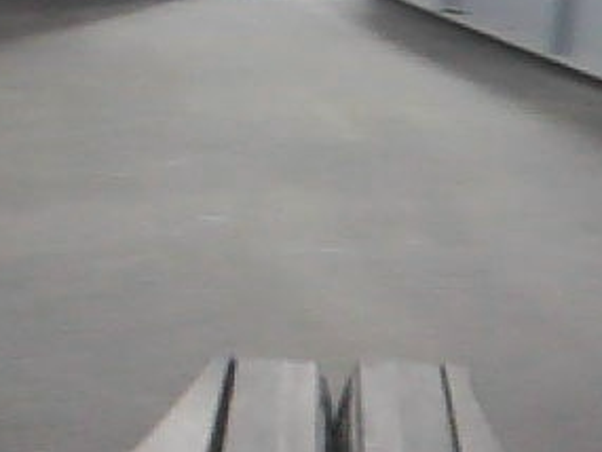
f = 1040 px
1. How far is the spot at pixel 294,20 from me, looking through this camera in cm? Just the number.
110.3
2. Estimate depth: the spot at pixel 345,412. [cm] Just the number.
10.1
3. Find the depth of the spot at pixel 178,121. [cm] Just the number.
75.5
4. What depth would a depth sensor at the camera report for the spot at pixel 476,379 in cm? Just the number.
42.7
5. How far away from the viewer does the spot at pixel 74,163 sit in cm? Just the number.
65.6
